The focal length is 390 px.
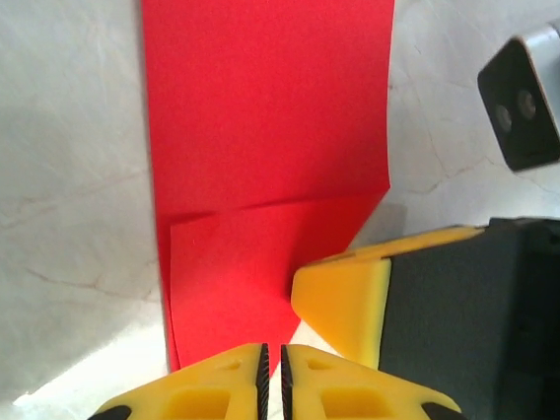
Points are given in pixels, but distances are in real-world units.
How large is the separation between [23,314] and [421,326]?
103 mm

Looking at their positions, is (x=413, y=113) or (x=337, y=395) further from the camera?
(x=413, y=113)

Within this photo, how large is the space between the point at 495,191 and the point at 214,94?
0.569ft

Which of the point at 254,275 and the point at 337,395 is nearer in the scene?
the point at 337,395

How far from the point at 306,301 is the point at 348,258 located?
20mm

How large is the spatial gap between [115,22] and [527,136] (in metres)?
0.133

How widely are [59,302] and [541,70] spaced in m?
0.149

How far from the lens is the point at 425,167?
0.177 meters

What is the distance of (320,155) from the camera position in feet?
0.461

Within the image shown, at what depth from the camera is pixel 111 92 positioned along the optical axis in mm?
99

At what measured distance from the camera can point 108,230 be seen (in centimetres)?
10.2

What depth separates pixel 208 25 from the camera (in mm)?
111

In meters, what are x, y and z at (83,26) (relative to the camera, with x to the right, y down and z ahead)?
(-0.048, -0.045, 0.093)

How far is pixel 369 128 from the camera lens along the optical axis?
0.153 m

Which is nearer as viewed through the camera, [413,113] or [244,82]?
[244,82]

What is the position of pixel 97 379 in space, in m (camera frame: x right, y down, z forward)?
(-0.051, 0.047, 0.105)

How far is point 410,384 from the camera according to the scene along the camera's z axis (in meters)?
0.068

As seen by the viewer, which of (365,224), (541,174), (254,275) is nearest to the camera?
(254,275)

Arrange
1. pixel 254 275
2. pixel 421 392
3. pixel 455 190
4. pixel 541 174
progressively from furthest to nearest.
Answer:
pixel 541 174 → pixel 455 190 → pixel 254 275 → pixel 421 392

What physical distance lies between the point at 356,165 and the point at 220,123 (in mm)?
60

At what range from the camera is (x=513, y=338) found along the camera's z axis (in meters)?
0.106

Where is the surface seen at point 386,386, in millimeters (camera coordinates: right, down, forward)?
(19, 31, 68)

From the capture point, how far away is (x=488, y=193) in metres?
0.212
